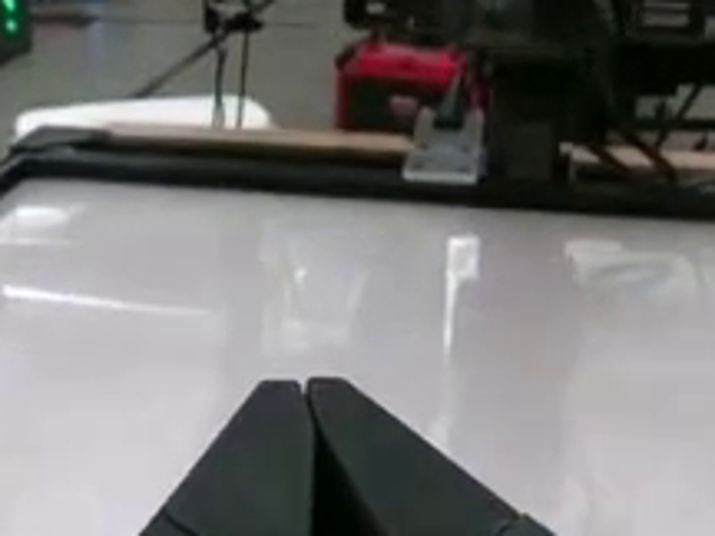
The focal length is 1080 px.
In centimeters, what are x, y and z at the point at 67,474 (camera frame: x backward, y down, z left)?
(-42.5, 8.4, 11.8)

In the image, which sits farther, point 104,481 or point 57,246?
point 57,246

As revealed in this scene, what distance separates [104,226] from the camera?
27.13 inches

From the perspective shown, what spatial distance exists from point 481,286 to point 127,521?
0.287 m

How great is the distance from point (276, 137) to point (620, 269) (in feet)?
0.995

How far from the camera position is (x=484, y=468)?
0.446 meters

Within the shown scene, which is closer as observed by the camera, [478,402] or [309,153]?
[478,402]

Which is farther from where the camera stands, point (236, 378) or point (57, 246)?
point (57, 246)

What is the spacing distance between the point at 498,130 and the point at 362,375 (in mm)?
291

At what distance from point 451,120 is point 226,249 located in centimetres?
24.8

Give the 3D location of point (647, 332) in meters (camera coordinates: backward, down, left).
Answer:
(-0.570, 0.033, -0.144)

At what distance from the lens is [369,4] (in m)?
0.582

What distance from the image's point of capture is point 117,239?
26.40 inches

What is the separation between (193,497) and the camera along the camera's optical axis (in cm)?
7.8

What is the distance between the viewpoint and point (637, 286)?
0.625 meters

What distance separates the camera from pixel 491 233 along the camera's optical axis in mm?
698

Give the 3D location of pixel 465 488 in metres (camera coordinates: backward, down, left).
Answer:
(-0.081, 0.016, -0.008)

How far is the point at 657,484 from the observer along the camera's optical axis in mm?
443

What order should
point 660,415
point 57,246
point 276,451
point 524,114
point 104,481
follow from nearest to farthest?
point 276,451, point 104,481, point 660,415, point 57,246, point 524,114

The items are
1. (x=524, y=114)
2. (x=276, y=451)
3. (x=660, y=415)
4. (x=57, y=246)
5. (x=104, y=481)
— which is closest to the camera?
(x=276, y=451)

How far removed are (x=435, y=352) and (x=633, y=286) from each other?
14.7cm

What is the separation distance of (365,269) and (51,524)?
11.33 inches

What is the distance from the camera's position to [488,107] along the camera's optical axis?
2.460 feet
